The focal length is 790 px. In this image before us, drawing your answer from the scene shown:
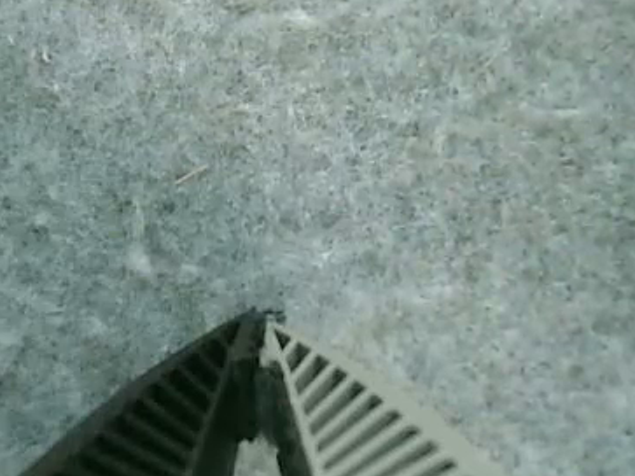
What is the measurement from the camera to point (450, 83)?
0.139 meters

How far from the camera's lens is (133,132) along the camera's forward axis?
0.138 meters

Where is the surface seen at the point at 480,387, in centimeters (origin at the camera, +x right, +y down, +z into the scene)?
(2.8, 2.5, 13.5)

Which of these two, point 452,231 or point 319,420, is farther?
point 452,231

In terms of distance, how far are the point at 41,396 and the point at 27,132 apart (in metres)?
0.046

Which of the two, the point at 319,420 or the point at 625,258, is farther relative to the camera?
the point at 625,258

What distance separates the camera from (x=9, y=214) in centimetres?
13.7

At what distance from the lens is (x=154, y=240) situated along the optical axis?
137mm

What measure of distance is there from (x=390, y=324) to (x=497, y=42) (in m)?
0.053

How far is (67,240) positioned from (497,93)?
0.080m

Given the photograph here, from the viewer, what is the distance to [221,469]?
0.346 feet

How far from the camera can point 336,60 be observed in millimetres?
140

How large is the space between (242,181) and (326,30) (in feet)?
0.101

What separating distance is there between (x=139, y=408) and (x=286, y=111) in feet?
0.197

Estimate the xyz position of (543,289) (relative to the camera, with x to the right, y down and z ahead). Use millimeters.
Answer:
(39, 9, 137)

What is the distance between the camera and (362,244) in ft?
0.450

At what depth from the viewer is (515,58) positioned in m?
0.140

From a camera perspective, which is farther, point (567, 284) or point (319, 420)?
point (567, 284)

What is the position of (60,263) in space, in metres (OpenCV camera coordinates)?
(-0.045, 0.004, 0.136)

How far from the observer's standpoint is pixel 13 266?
13.6cm
